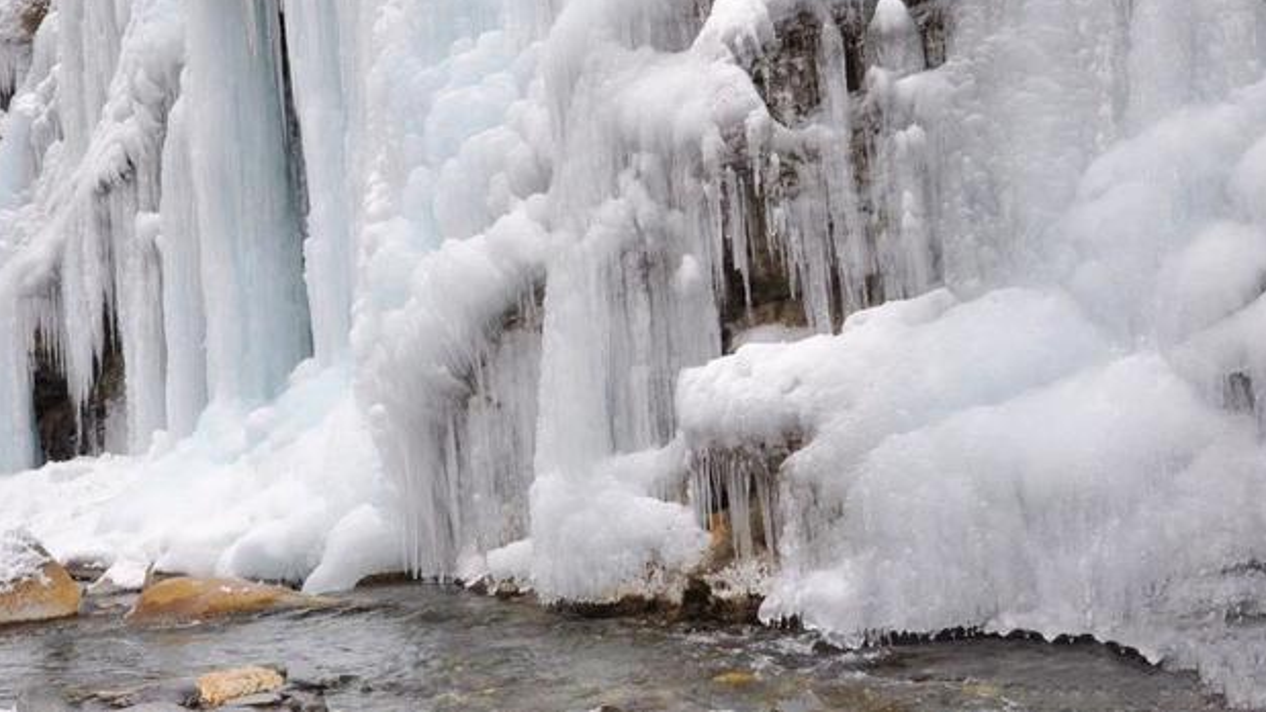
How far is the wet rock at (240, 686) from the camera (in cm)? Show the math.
Endpoints: (195, 693), (283, 674)
Actual size ~ 38.4 cm
Size in pixels = sqrt((283 - 195)**2 + (693 - 674)**2) = 90 px
Focal length ~ 1350 px
Distance = focal length * actual size / size in pixels = 1350 * 38.4 / 90 = 576.0 cm
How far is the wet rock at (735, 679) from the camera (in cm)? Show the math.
Endpoints: (713, 678), (757, 678)
Actual size ~ 16.2 cm
Size in pixels = 757 - 713 = 44 px
Distance = focal length * actual size / size in pixels = 1350 * 16.2 / 44 = 497.0 cm
